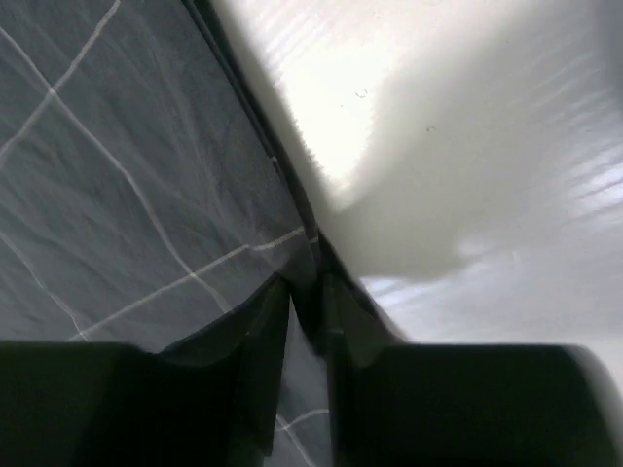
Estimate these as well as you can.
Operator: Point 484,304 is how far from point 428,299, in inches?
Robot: 0.8 in
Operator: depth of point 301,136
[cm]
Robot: 13.1 cm
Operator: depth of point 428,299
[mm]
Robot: 143 mm
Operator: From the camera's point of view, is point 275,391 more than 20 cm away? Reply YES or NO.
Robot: NO
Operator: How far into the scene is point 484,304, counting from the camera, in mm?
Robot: 137 mm
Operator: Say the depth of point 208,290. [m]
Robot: 0.178 m
